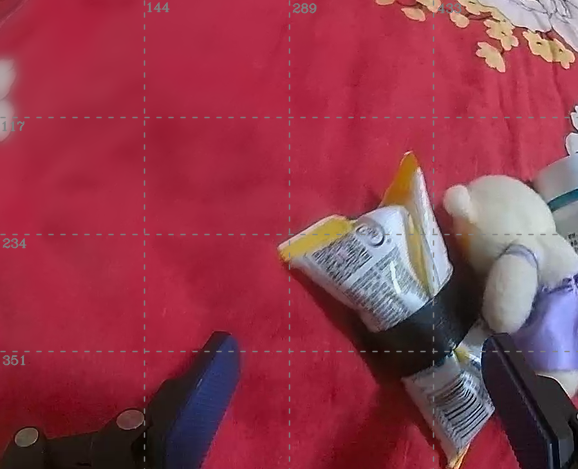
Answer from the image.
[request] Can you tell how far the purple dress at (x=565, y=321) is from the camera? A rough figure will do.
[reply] It's roughly 4 inches from the lens.
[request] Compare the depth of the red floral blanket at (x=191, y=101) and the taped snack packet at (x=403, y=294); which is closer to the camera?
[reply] The nearer one is the taped snack packet.
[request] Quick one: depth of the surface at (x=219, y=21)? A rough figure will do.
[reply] Looks like 7 inches.
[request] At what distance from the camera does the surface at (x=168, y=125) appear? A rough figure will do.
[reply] It's about 6 inches away.
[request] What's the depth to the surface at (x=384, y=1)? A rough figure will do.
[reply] Estimated at 8 inches.
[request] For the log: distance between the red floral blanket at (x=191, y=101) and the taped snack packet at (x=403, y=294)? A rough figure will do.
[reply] Close to 5 inches.
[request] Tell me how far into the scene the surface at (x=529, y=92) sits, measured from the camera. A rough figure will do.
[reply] Roughly 8 inches from the viewpoint.
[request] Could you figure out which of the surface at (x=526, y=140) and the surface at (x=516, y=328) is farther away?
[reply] Probably the surface at (x=526, y=140).
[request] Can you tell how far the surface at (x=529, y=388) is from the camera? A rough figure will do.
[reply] That's 3 inches.
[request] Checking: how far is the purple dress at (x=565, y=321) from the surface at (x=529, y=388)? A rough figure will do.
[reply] Around 2 inches, point to point.
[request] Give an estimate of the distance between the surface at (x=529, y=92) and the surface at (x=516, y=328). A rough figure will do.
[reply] They're about 6 inches apart.
